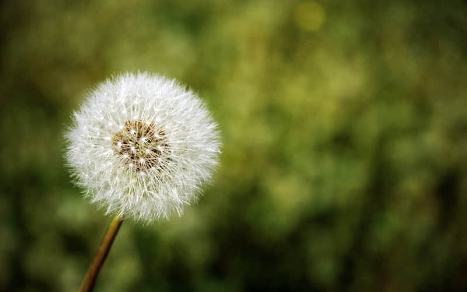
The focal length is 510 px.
Question: Ignore everything else; how wide is the brown center of seed head at column 140, row 145, in cm?
Answer: The brown center of seed head at column 140, row 145 measures 1.6 centimeters across.

Question: how far away is the white fluffy sphere at column 142, row 146 from the camera in this shot
Answer in cm.
Answer: Relative to the camera, the white fluffy sphere at column 142, row 146 sits at a depth of 15.0 centimeters.

Question: What's the actual width across the white fluffy sphere at column 142, row 146, in cm?
Answer: Measured across, the white fluffy sphere at column 142, row 146 comes to 4.5 centimeters.

